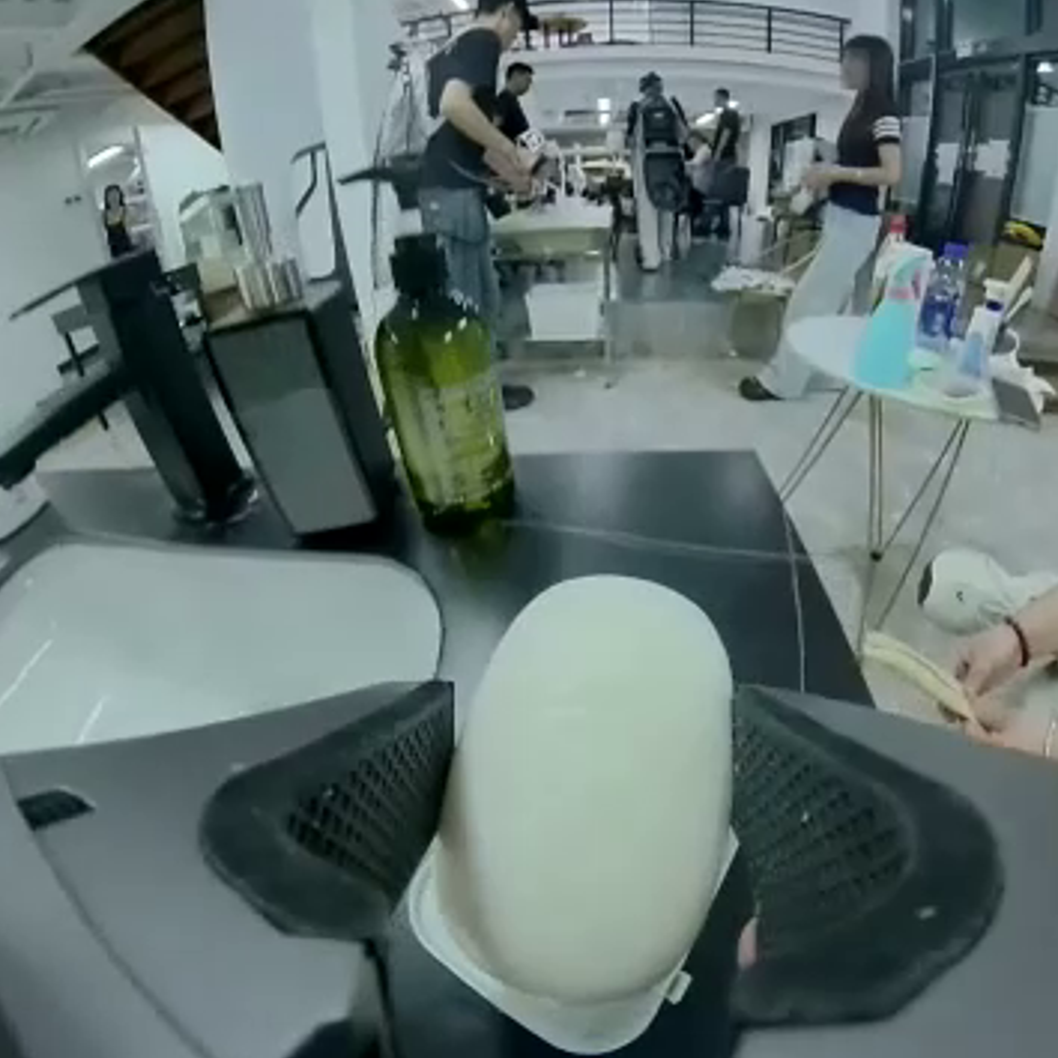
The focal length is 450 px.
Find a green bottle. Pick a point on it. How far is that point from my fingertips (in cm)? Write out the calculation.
Where the fingertips would meet: at (563, 682), depth ~ 10.7 cm
Green bottle: at (437, 398), depth ~ 21.1 cm
Ahead = object depth - fingertip depth = 21.1 - 10.7 = 10.4 cm
Right of the fingertips ~ -6.7 cm
Down from the fingertips ~ -8.7 cm
Straight-line distance = sqrt(ahead**2 + right**2 + down**2) = sqrt(10.4**2 + (-6.7)**2 + (-8.7)**2) = 15.1 cm
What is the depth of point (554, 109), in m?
5.644
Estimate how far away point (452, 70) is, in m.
1.147
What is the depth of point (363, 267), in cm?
203.5
